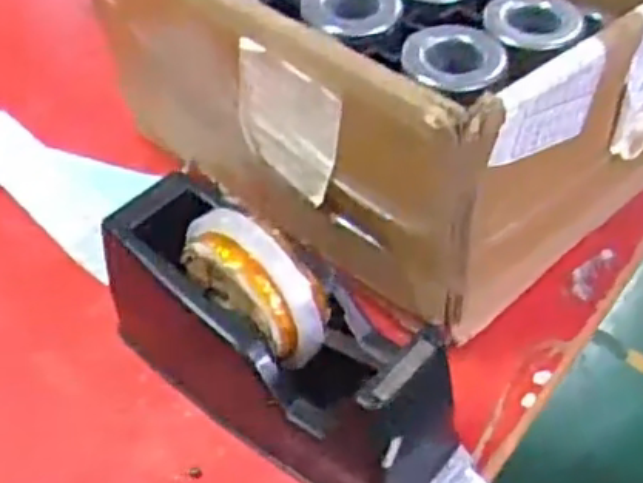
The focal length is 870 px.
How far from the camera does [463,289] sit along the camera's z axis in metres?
0.47

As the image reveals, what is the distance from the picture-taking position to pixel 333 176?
46.1cm

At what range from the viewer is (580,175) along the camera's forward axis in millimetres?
471

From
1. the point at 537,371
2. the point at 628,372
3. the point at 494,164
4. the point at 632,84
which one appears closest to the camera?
the point at 494,164

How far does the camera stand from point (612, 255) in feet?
1.81

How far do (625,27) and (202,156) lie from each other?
0.27 metres

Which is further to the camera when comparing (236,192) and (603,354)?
(603,354)

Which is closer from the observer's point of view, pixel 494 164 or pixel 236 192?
pixel 494 164

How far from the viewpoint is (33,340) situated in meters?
0.53

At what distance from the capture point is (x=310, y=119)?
0.45 meters

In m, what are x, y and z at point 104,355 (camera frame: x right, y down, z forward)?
(-0.125, 0.066, 0.516)

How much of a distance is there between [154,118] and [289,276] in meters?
0.21

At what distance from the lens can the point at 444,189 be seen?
1.343 feet

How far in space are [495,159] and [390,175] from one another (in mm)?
57

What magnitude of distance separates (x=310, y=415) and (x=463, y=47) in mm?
225

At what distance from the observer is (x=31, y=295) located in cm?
55.1

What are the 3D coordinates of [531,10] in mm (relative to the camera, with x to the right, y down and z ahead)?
(127, -140, 525)

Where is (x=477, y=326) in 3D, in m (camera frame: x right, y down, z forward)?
(0.092, 0.050, 0.509)

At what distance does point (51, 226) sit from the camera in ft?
1.90

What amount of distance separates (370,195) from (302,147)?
4.7cm

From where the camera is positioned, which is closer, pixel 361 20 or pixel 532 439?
pixel 361 20

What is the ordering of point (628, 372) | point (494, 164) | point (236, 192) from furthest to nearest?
point (628, 372), point (236, 192), point (494, 164)

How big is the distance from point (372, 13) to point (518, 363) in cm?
22.9
